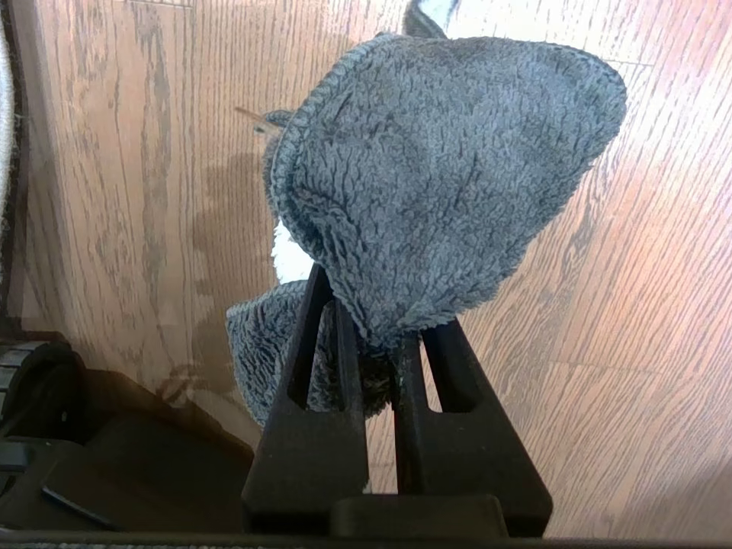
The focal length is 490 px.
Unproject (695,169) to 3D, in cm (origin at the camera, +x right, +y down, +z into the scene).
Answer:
(29.4, -9.4, 46.0)

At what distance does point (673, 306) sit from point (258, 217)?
425mm

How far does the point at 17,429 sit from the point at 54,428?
57mm

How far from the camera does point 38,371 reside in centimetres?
44.6

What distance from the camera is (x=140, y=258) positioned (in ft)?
1.532

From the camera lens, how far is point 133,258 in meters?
0.466

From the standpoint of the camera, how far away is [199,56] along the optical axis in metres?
0.397

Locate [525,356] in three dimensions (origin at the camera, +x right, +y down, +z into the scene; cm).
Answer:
(16.6, 8.6, 53.3)

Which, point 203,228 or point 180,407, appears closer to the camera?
point 203,228

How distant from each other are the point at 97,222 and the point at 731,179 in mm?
590

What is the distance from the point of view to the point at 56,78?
397 mm

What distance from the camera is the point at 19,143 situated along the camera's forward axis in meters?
0.415

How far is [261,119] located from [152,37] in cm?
10.9

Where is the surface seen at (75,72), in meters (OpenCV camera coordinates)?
(-0.249, -0.173, 0.396)

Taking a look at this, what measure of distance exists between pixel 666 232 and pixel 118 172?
0.516m

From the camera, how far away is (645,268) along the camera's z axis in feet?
1.632

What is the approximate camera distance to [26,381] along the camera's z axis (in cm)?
43.0

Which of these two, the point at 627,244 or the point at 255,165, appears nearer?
the point at 255,165

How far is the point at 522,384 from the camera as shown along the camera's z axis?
1.797 feet

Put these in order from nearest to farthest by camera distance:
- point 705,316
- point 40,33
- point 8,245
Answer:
point 40,33 < point 8,245 < point 705,316

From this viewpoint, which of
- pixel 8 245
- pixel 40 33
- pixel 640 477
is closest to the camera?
pixel 40 33

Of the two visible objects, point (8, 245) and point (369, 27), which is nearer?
point (369, 27)

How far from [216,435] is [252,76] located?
1.292 feet
